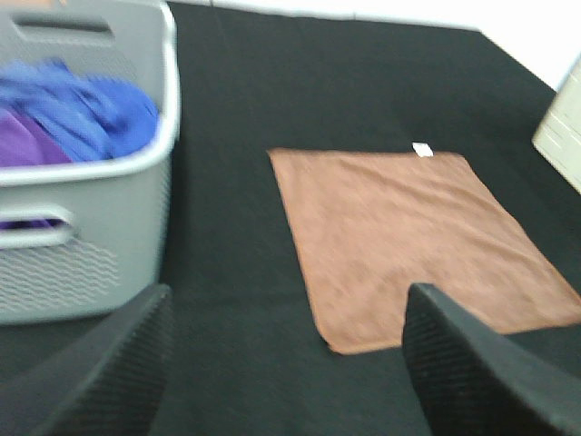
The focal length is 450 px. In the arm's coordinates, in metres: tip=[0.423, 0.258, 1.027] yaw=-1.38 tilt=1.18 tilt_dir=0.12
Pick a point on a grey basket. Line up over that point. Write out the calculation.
Grey basket: pixel (82, 267)
Spot straight below the gripper: below the picture
Gap right in the picture ≈ -0.126 m
Gap up in the picture ≈ 0.156 m
Picture right, in the arm's axes = (cos(yaw), sin(yaw)) = (cos(-1.38), sin(-1.38)) = (0.190, -0.982)
Picture up, in the arm's axes = (-sin(yaw), cos(yaw)) = (0.982, 0.190)
Move = gap right × picture right + gap up × picture up = -0.126 × (0.190, -0.982) + 0.156 × (0.982, 0.190) = (0.129, 0.153) m
Goal = tip + move = (0.423, 0.258) + (0.129, 0.153) = (0.552, 0.411) m
Length of the move = √(0.129² + 0.153²) = 0.200 m
Lined up already (within 0.02 m)? 0.200 ≥ 0.02, so no
